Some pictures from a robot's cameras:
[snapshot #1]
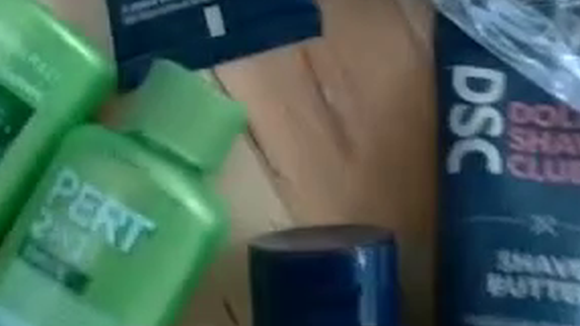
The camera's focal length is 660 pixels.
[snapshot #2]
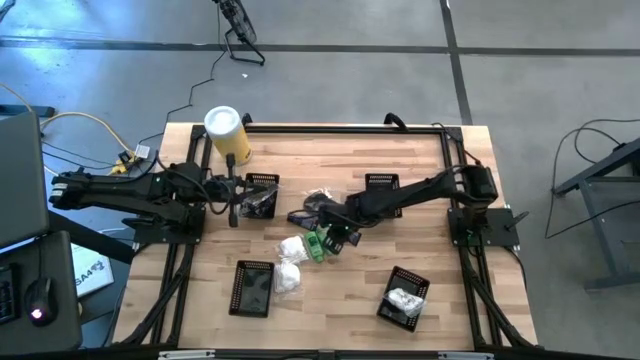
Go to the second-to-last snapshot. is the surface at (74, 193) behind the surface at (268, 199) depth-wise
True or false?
False

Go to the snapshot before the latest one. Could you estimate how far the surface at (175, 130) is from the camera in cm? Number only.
12.8

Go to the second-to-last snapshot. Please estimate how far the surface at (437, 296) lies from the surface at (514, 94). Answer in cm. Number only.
4.3

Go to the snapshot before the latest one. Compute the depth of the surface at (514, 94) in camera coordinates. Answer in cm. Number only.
14.0

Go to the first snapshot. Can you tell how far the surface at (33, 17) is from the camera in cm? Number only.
12.8

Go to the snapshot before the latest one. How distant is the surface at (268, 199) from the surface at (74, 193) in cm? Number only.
4.5

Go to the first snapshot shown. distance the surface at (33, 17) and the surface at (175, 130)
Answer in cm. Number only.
3.6

